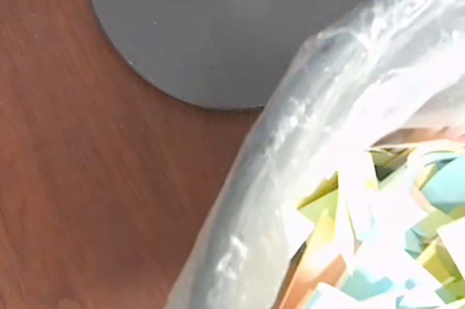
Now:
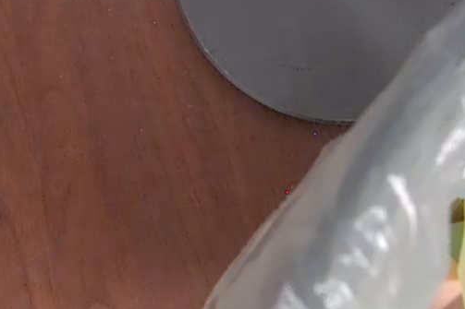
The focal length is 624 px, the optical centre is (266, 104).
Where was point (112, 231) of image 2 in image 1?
[68, 233]
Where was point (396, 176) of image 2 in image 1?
[265, 187]
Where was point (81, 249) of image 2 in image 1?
[43, 253]
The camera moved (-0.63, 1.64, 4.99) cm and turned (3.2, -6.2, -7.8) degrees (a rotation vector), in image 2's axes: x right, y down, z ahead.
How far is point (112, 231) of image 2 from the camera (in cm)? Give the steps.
Match in image 1: (68, 233)
Lens distortion: small, but non-square pixels can throw off triangulation
Depth by eye ≈ 32.4 cm
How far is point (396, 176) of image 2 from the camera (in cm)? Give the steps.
Match in image 1: (265, 187)
Lens distortion: small, but non-square pixels can throw off triangulation
Depth by eye ≈ 8.6 cm
